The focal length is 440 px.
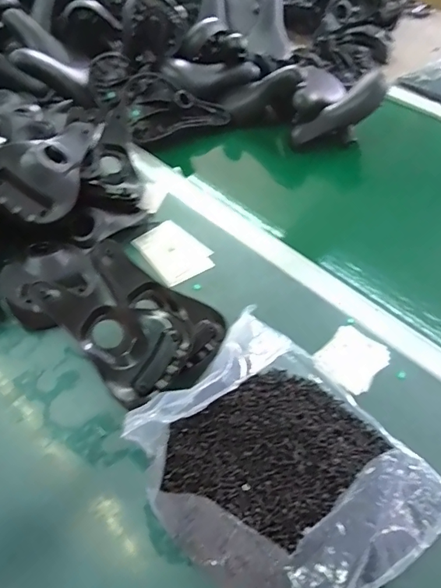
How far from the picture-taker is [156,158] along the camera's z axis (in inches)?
30.97

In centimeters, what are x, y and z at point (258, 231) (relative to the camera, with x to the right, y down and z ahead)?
(5.8, -9.1, 65.9)

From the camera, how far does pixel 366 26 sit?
991mm

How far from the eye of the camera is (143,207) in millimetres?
664

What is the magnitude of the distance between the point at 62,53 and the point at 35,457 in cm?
83.7

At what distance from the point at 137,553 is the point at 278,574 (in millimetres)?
128

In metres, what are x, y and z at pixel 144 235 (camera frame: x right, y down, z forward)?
(-0.108, -0.081, 0.642)

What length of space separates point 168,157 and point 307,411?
0.558 meters

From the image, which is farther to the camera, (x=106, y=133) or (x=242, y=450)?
(x=106, y=133)

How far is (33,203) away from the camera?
0.574m

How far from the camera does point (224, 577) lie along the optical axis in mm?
360

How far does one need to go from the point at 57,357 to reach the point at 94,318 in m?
0.071

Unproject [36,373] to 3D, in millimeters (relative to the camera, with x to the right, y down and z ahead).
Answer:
(-206, 91, 502)

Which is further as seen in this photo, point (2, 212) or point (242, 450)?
point (2, 212)

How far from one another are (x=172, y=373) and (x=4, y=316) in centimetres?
23.2

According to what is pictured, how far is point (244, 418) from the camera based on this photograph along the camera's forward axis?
1.452ft

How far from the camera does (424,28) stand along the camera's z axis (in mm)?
1122

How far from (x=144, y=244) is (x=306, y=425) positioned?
1.114 feet

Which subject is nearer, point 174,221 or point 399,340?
point 399,340

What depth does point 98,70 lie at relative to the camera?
0.795 meters

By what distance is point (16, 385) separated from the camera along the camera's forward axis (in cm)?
49.1

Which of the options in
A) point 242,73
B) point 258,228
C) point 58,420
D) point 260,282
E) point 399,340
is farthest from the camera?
point 242,73

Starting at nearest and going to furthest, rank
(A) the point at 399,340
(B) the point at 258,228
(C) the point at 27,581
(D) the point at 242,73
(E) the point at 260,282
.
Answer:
(C) the point at 27,581, (A) the point at 399,340, (E) the point at 260,282, (B) the point at 258,228, (D) the point at 242,73
